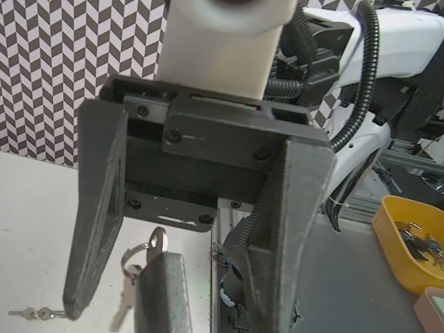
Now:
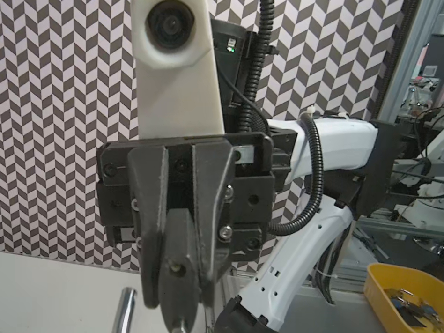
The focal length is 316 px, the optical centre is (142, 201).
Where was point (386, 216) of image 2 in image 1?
[407, 150]
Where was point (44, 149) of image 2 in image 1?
[51, 42]
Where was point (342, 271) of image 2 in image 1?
[354, 201]
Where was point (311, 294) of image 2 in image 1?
[319, 220]
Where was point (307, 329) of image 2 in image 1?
[309, 252]
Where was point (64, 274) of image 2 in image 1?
[70, 180]
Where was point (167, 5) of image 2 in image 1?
moved
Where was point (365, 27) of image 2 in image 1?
out of view
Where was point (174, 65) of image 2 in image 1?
moved
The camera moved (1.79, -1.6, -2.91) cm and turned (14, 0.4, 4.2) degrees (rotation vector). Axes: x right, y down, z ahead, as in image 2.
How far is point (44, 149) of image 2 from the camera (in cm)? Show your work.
In image 1: (51, 42)
Lens distortion: small, but non-square pixels can throw off triangulation
Depth by eye ≈ 74.5 cm
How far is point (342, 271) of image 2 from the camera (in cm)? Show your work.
In image 1: (354, 201)
Lens distortion: small, but non-square pixels can throw off triangulation
Depth by eye ≈ 83.9 cm
